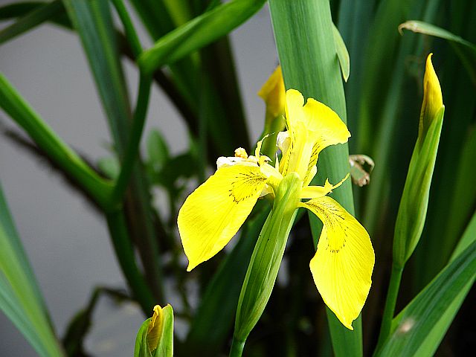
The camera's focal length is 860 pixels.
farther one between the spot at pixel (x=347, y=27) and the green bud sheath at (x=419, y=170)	spot at pixel (x=347, y=27)
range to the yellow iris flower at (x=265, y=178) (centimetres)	38
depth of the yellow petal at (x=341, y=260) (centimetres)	36
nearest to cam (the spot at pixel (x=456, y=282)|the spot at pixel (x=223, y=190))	spot at pixel (x=223, y=190)
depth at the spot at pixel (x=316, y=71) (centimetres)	41
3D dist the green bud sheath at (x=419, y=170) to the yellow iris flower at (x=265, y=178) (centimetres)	8
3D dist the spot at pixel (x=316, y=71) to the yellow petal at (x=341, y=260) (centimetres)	10
